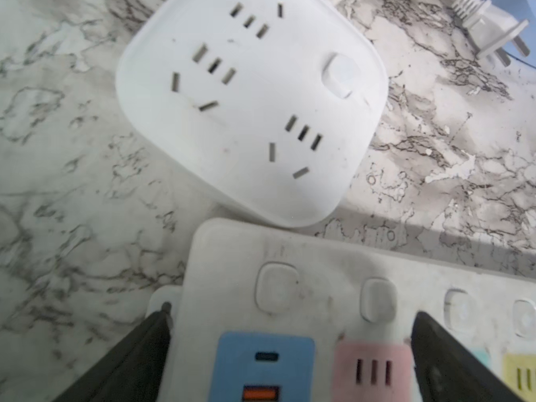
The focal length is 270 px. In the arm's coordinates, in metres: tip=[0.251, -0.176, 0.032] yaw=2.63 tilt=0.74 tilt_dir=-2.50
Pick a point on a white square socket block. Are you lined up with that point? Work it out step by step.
White square socket block: at (250, 96)
Where the gripper would land if lowered vertically: (285, 324)
Error right in the image: about -0.015 m
Error up in the image: about 0.079 m
Image right, in the arm's axes = (cos(yaw), sin(yaw)) = (cos(2.63), sin(2.63)) = (-0.872, 0.490)
Image up, in the arm's axes = (-sin(yaw), cos(yaw)) = (-0.490, -0.872)
Move = error right * image right + error up * image up = -0.015 * (-0.872, 0.490) + 0.079 * (-0.490, -0.872) = (-0.026, -0.076) m
Target = tip + move = (0.251, -0.176) + (-0.026, -0.076) = (0.225, -0.252) m
Distance to move = sqrt((-0.026)^2 + (-0.076)^2) = 0.080 m
Lined up (within 0.02 m)? 0.080 >= 0.02, so no
